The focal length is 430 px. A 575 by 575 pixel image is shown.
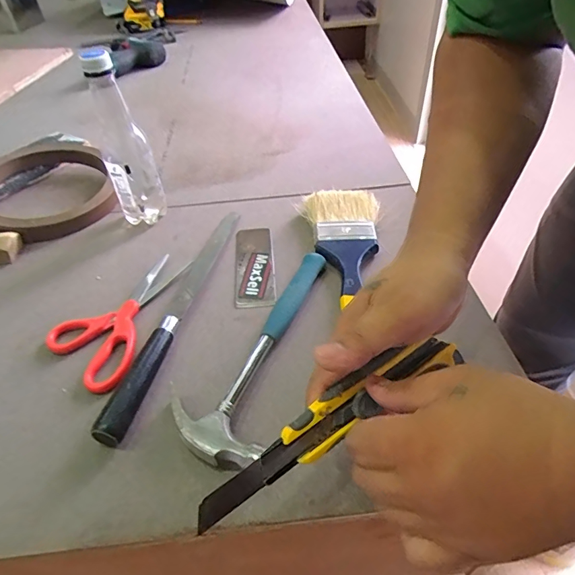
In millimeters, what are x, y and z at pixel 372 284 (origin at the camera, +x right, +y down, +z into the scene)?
(54, -2, 268)

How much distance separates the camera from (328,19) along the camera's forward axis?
2163mm

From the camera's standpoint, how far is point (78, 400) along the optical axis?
14.50 inches

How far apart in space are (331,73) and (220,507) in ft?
2.79

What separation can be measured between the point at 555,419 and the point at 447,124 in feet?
0.74

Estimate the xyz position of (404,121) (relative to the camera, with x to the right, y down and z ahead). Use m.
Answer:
(0.522, -0.738, 1.892)

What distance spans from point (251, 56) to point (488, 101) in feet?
2.71

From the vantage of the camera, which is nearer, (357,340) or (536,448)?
(536,448)

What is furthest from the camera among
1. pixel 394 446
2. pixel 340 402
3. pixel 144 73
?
pixel 144 73

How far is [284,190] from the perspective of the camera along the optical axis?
594 millimetres

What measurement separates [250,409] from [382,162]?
1.432 feet

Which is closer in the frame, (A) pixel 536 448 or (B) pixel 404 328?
(A) pixel 536 448

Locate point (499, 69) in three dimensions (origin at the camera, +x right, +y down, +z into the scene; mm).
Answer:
(161, -165, 323)

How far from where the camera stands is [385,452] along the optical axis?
218 millimetres

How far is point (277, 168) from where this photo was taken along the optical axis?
638mm

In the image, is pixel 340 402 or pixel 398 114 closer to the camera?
pixel 340 402

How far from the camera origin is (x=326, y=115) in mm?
758

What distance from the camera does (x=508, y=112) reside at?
1.042 ft

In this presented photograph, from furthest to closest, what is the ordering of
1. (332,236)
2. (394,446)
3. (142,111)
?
(142,111)
(332,236)
(394,446)

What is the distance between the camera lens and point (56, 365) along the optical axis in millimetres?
396

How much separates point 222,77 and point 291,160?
16.05 inches

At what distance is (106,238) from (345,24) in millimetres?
2217

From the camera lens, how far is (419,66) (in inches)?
73.37
